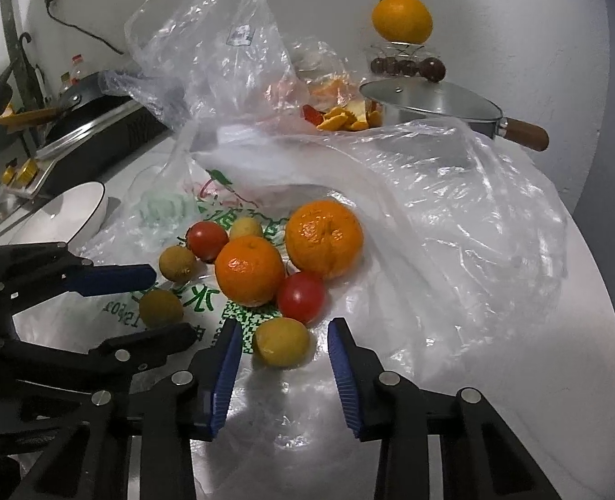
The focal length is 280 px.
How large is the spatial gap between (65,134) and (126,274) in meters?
0.370

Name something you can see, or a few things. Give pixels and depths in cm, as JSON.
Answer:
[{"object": "yellow fruit", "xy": [282, 341], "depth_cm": 12.1}]

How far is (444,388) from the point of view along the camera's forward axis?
0.115 metres

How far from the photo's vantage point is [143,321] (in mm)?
141

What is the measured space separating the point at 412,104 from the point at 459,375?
24.2cm

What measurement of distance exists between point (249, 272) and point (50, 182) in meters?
0.336

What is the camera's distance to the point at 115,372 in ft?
0.279

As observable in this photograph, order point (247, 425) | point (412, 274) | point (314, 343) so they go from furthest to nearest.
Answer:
point (412, 274), point (314, 343), point (247, 425)

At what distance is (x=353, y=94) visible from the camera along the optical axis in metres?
0.352

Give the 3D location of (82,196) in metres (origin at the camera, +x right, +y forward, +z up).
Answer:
(-0.280, 0.262, 0.069)

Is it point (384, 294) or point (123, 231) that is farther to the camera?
point (123, 231)

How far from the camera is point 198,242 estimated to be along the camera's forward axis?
0.176 metres

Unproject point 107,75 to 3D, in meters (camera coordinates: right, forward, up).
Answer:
(-0.354, 0.335, 0.322)

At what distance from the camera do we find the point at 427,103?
0.783 ft

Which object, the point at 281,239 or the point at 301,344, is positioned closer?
the point at 301,344

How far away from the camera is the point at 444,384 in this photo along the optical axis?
0.382 feet

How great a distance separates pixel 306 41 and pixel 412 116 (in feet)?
0.758

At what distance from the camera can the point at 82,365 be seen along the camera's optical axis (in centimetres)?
7.5
